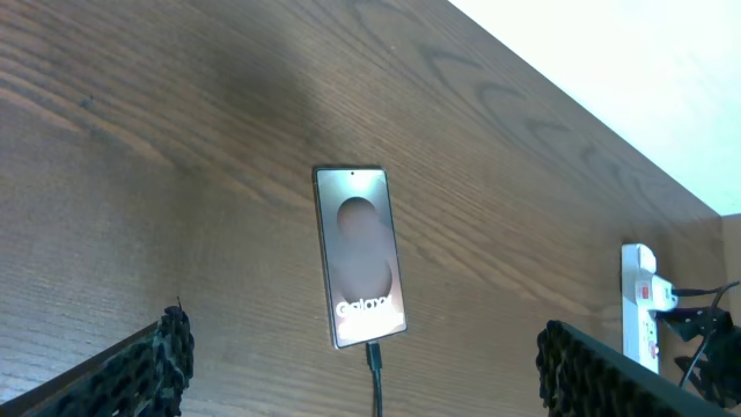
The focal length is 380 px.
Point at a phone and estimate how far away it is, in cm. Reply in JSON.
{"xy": [351, 189], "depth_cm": 36.0}
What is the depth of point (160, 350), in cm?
8.1
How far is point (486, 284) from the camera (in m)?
0.443
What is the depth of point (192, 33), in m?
0.317
